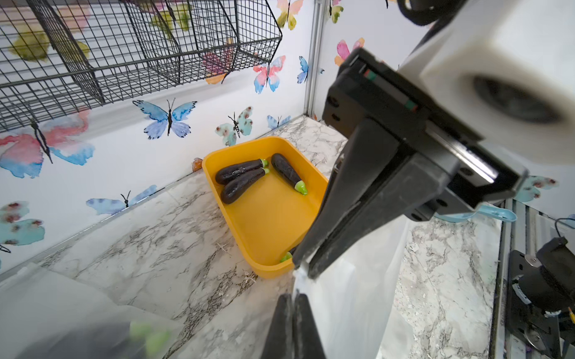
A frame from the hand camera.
Q1. Along the viewing direction, how far away is point (x=155, y=216) in centimeters? Round it.
A1. Maybe 49 cm.

Q2. quick check: point (x=182, y=343) or the yellow tub located at (x=267, y=141) closer to cam?
A2. That would be point (x=182, y=343).

Q3. Nearer to camera: point (x=312, y=298), or point (x=135, y=140)?
A3. Point (x=312, y=298) is in front.

